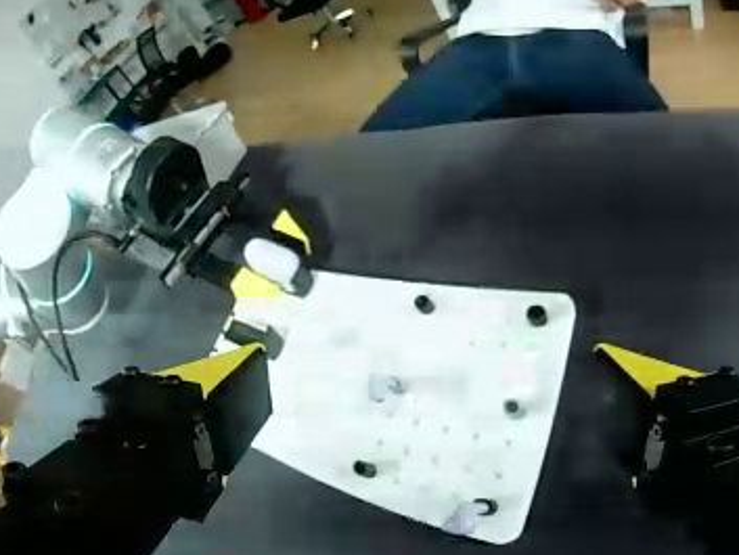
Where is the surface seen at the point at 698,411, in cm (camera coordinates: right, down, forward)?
(5.4, 2.6, 5.9)

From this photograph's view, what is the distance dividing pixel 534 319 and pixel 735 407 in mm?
202

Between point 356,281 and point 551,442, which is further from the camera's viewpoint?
point 356,281

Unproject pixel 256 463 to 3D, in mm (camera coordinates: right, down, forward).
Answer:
(-91, 146, 317)

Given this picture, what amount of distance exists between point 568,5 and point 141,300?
997 millimetres

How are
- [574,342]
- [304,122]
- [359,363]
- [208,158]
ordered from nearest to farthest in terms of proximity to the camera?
[574,342] < [359,363] < [208,158] < [304,122]

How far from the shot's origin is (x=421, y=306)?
0.301 metres

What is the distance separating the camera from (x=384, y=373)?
300 millimetres

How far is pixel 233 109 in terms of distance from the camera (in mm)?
2915

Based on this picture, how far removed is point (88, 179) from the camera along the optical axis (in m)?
0.369

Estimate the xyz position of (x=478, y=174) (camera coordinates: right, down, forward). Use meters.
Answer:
(0.092, -0.087, 0.362)

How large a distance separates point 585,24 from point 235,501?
103.5 centimetres

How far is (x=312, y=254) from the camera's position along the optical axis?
413 mm

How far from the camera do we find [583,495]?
0.657ft

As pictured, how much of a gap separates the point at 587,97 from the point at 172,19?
491.0cm

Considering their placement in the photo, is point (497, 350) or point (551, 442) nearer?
point (551, 442)

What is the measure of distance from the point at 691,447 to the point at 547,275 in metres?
0.235

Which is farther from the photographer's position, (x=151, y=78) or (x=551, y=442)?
(x=151, y=78)

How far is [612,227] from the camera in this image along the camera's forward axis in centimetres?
27.2

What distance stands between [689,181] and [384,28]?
8.877ft

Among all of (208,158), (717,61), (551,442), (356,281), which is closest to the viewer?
(551,442)

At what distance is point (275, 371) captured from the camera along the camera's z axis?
0.350 m

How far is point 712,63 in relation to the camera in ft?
3.615
